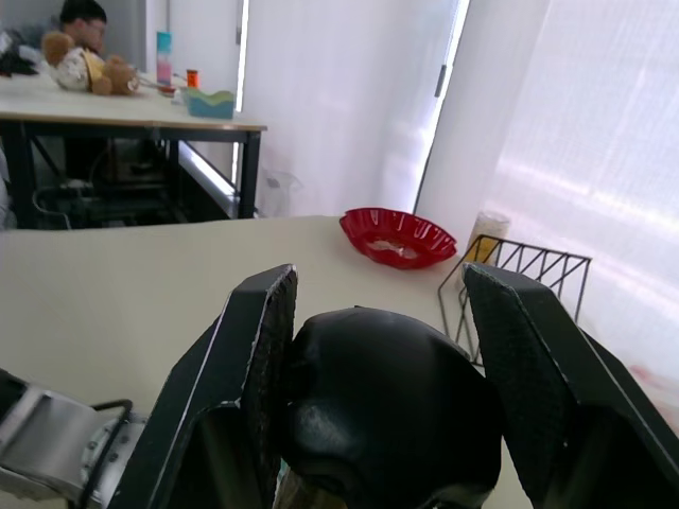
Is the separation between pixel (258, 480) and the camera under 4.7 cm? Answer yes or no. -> no
